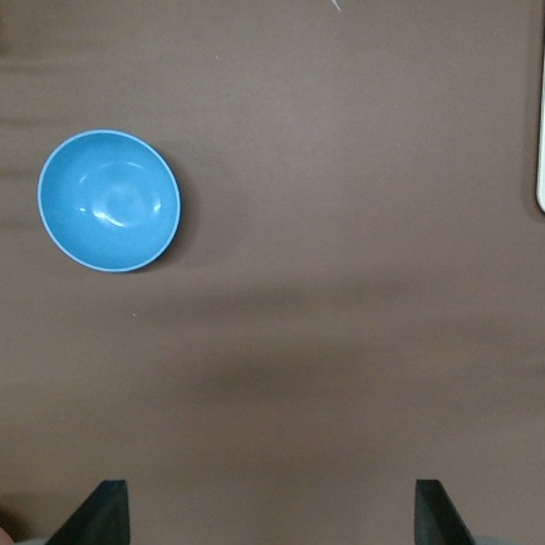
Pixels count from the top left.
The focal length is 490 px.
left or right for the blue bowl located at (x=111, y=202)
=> left
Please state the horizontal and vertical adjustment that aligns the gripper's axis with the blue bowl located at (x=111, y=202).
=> 7.6 in to the left and 5.5 in up
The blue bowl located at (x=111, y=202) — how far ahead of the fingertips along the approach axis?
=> around 14.0 in
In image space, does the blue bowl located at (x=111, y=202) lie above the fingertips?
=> yes
